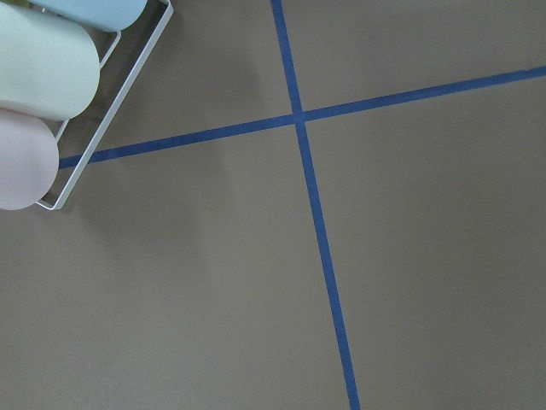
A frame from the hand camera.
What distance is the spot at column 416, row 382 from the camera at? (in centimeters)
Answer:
39.8 centimeters.
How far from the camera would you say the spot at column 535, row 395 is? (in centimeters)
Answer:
40.2 centimeters.
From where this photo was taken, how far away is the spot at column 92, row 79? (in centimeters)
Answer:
29.2 centimeters.
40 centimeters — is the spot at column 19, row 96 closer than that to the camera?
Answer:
Yes.
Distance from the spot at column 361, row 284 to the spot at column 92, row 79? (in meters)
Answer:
0.296 meters.
